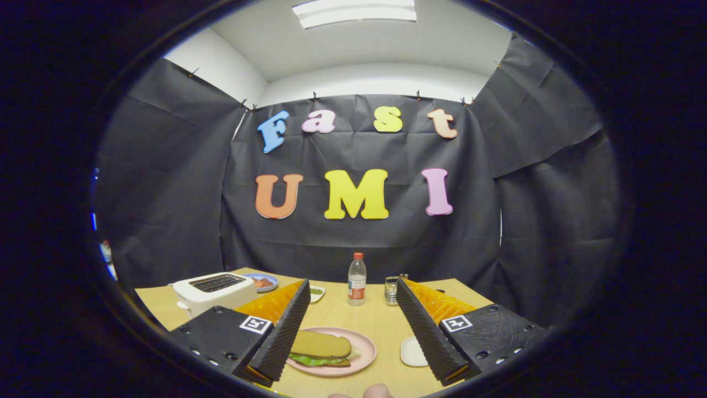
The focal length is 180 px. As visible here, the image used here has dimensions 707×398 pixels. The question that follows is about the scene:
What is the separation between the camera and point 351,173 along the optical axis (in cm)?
101.9

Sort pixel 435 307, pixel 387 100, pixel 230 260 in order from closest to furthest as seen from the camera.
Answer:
pixel 435 307 → pixel 230 260 → pixel 387 100

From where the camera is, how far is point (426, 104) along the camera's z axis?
41.77 inches

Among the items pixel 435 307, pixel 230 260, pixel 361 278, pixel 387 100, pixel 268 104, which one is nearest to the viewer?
pixel 435 307

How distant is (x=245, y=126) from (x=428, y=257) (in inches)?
64.83

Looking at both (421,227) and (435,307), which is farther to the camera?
(421,227)

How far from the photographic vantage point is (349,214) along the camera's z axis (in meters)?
0.975

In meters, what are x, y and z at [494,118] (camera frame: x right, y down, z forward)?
(0.893, -0.630, 0.774)

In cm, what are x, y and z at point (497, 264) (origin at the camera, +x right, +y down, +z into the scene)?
(87.5, 45.6, 78.2)

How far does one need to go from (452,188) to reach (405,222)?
14.82 inches

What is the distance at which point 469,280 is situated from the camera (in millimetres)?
843

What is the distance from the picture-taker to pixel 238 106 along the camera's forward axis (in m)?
1.003

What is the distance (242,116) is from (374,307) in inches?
66.72

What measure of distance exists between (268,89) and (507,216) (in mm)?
2465

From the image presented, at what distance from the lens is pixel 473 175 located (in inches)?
36.99

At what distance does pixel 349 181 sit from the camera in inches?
39.92

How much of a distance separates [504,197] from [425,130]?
71.8 cm

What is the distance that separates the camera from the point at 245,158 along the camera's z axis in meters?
1.005

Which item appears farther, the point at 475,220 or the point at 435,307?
the point at 475,220

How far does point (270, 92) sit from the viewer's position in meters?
1.317

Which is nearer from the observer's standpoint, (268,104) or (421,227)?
(421,227)

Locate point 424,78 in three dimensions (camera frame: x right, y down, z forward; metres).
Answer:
(0.609, -1.308, 1.162)

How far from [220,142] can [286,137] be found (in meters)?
0.518
